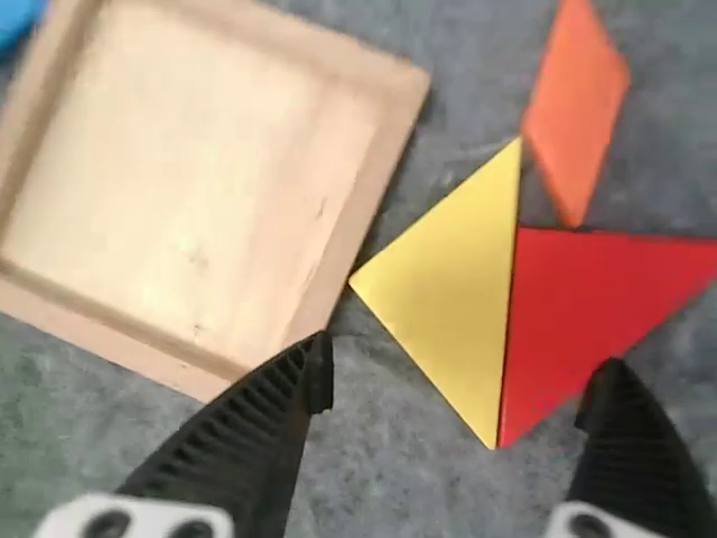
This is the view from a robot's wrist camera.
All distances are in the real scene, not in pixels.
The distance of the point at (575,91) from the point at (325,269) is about 9.6 cm.
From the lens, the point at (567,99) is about 15.9 cm away.
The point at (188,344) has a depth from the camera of 16.8 cm.
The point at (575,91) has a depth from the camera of 15.9 cm.
